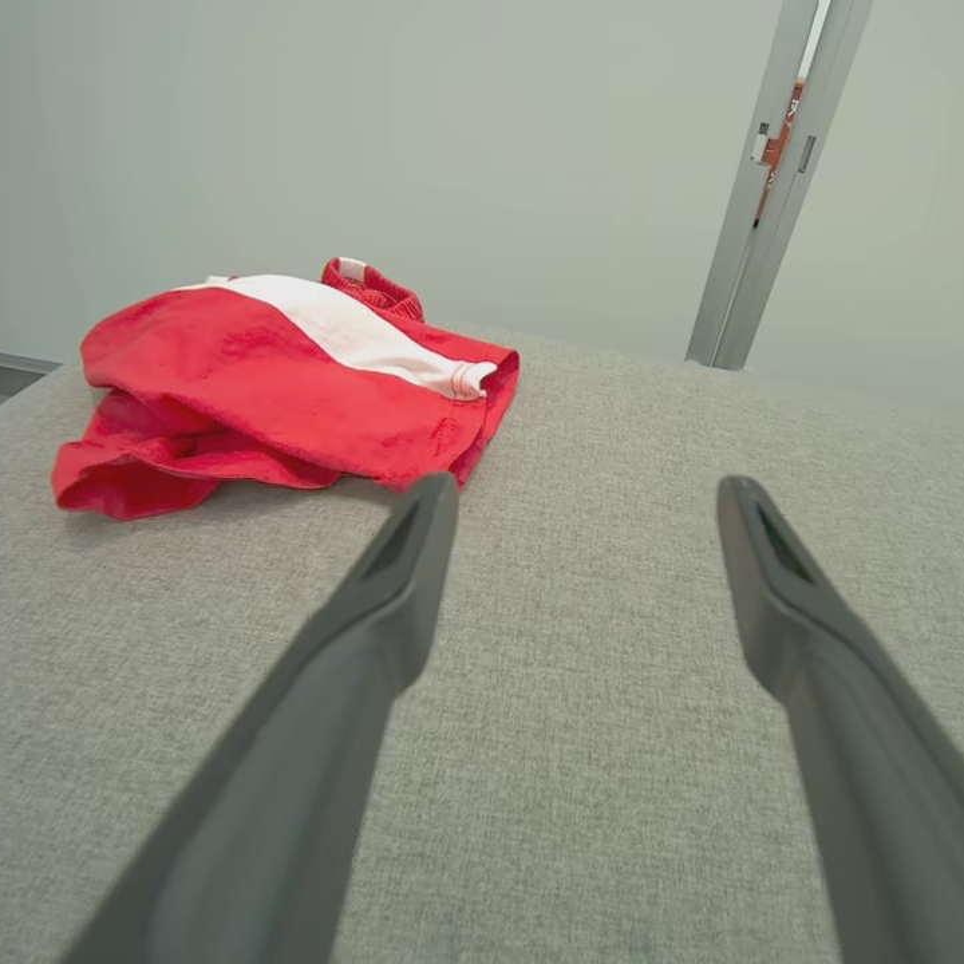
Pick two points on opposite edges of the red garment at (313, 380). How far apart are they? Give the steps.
Actual span ≈ 19.8 cm
Endpoints: (101, 402), (519, 360)
Span in pixels = √((519 - 101)² + (402 - 360)²) = 420 px
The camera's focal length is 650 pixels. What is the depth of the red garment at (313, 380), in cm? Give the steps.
Depth = focal length × actual span / span in pixels = 650 × 19.8 / 420 = 30.6 cm
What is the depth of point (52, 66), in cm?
64.9
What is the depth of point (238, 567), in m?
0.237
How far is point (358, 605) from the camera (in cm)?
7.7
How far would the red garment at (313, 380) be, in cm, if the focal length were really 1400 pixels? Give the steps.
Depth = focal length × actual span / span in pixels = 1400 × 19.8 / 420 = 66.0 cm
